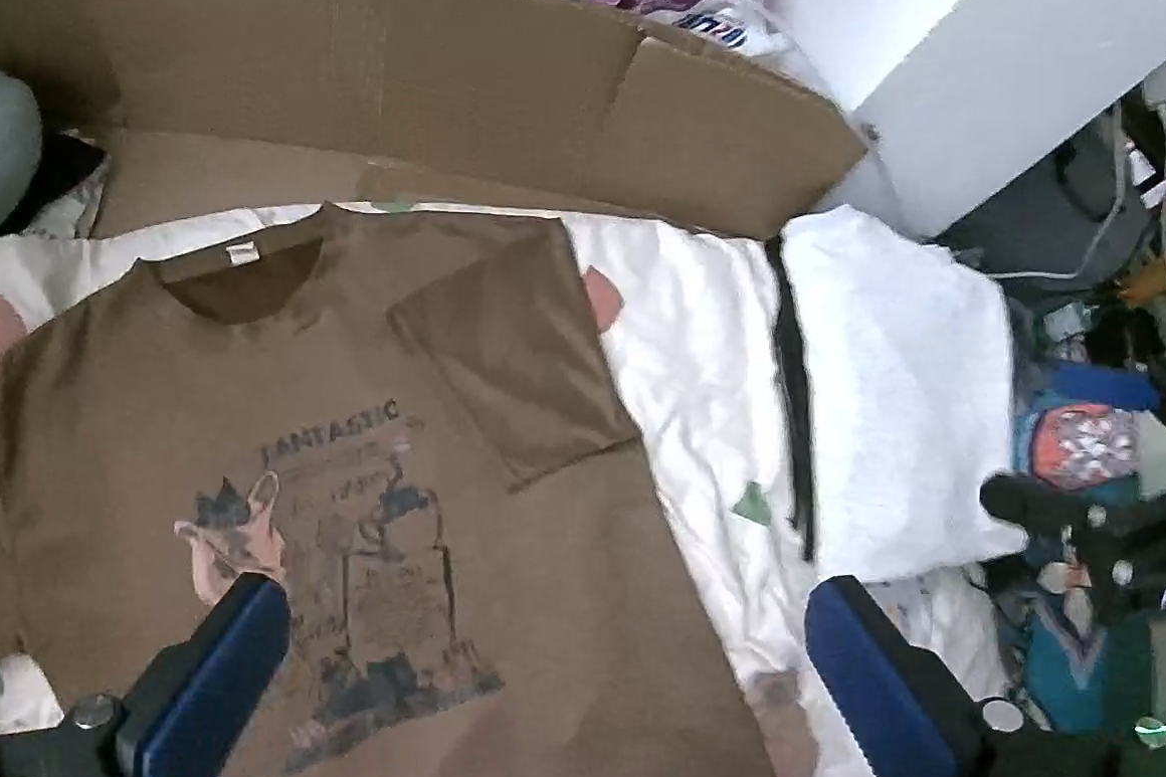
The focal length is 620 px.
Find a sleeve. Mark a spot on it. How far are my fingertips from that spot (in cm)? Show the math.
Where the fingertips would meet: pixel (546, 567), depth ≈ 13.1 cm
Sleeve: pixel (508, 335), depth ≈ 54.1 cm
Ahead = object depth - fingertip depth = 54.1 - 13.1 = 41.0 cm
Right of the fingertips ≈ -3.5 cm
Down from the fingertips ≈ -9.7 cm
Total distance = √(ahead² + right² + down²) = √(41.0² + (-3.5)² + (-9.7)²) = 42.3 cm
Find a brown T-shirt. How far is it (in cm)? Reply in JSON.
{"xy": [503, 734], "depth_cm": 44.1}
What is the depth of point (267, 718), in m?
0.400
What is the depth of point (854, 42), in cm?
43.3
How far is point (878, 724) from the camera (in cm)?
8.2
